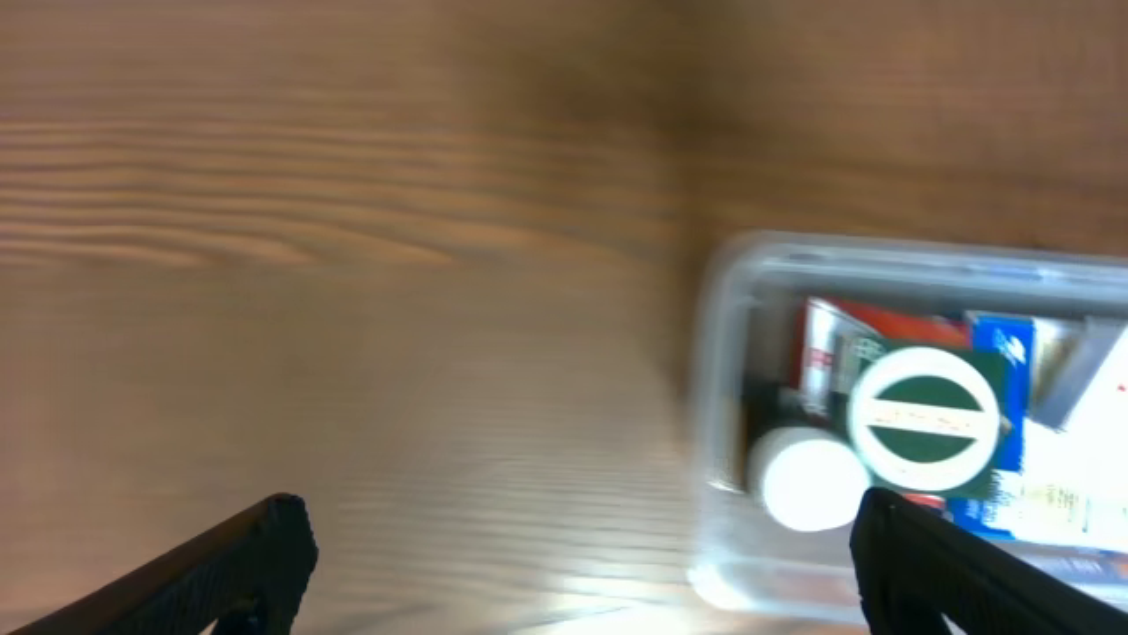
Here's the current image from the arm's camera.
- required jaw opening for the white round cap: 3.4 cm
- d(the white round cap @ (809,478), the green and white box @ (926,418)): 7.9 cm
